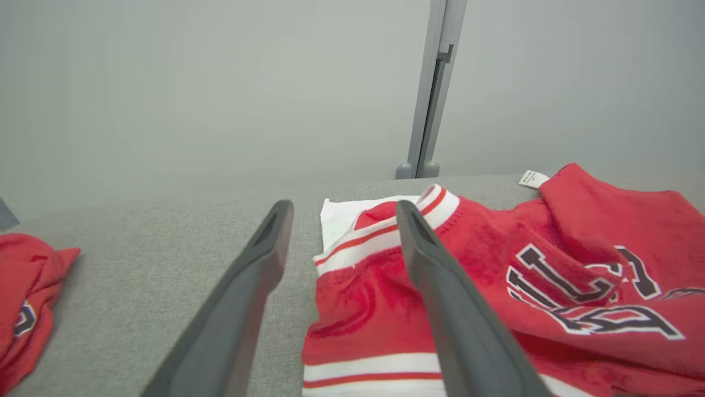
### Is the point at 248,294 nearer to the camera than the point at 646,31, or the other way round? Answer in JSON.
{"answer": "point at 248,294"}

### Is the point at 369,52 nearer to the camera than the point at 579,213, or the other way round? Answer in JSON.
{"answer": "point at 579,213"}

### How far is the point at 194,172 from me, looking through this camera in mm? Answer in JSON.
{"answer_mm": 591}

